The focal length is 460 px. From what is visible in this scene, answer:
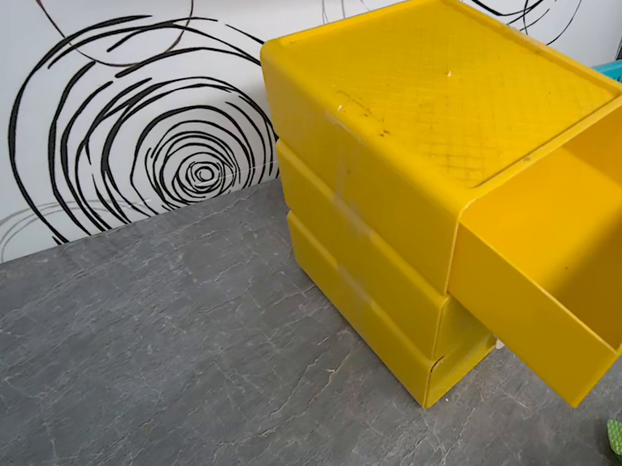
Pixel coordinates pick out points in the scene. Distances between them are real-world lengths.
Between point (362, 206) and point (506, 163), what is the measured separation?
9.8 centimetres

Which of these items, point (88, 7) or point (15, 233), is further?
point (15, 233)

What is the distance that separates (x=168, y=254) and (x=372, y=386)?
10.25 inches

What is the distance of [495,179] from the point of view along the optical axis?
0.231 meters

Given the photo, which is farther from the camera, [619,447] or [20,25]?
[20,25]

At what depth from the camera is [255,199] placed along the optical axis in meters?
0.578

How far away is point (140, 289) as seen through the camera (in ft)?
1.654

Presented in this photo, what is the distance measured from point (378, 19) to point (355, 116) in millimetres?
137

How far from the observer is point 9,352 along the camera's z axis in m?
0.473

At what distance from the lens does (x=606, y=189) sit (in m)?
0.317

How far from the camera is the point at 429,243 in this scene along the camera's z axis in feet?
0.830

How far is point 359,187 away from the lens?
0.296 meters

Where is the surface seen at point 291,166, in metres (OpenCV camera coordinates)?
(-0.011, -0.049, 0.375)

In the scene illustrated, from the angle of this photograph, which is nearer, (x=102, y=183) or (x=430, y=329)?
(x=430, y=329)

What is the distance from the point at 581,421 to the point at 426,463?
5.59 inches

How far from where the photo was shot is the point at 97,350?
46.3 centimetres

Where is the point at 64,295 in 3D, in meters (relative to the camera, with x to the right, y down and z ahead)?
(-0.228, 0.058, 0.509)

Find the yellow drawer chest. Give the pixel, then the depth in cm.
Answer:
(408, 79), 31.0 cm
